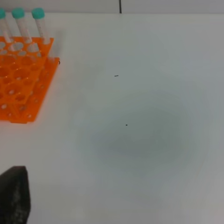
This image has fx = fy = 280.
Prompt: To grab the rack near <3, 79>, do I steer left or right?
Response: Hmm, left.

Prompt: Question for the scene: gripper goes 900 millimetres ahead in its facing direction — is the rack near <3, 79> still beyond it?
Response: nope

